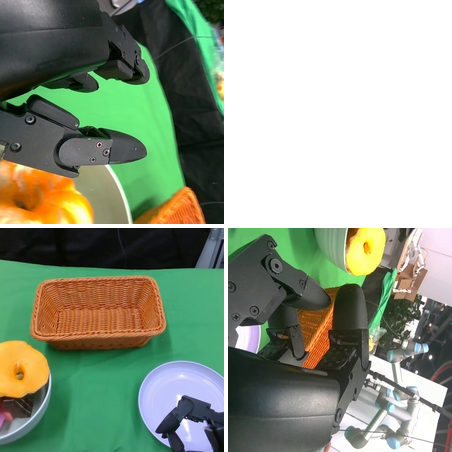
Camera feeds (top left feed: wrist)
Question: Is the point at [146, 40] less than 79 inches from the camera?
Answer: yep

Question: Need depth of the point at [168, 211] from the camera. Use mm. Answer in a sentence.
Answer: The range from the camera to the point at [168, 211] is 285 millimeters.

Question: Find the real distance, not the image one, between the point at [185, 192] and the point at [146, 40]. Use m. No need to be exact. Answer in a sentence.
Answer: In the real scene, the point at [185, 192] and the point at [146, 40] are separated by 0.74 meters, point to point.

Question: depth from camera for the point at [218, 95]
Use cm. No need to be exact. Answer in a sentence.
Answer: The point at [218, 95] appears at a camera distance of 78 centimeters.

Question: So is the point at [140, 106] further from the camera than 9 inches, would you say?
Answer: yep

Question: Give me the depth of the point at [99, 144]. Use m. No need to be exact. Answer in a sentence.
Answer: The range from the camera to the point at [99, 144] is 0.12 meters.

